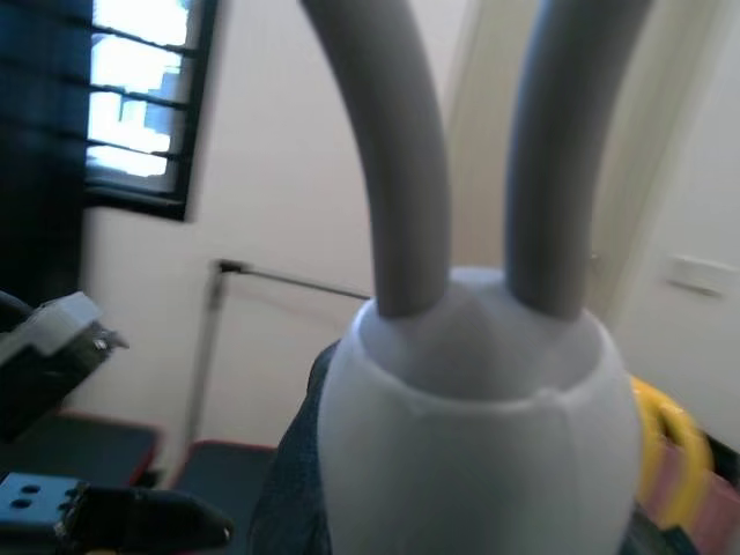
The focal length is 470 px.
Give the depth of the spot at pixel (571, 238) relative to the camera. Measure in centimeters. Digits only. 6.1
Which is nearer to the camera, would you say: the spot at pixel (426, 328) or the spot at pixel (47, 182)? spot at pixel (426, 328)
How far into the scene is the spot at pixel (497, 452), counting from the camera in centimeters? Digits only. 5.6
Please tell me whether the spot at pixel (361, 437) or the spot at pixel (47, 118) is farther from the camera. spot at pixel (47, 118)
Distance of the spot at pixel (213, 190) from the lens in centimeters? Digits only. 96.7
Next, the distance between the spot at pixel (361, 437) and the spot at pixel (213, 190). Measure in centimeters. Digits only. 97.9
Tell me how far it is between the spot at pixel (571, 238) and the spot at pixel (426, 328). Measure in centimeters. Digits only. 2.3
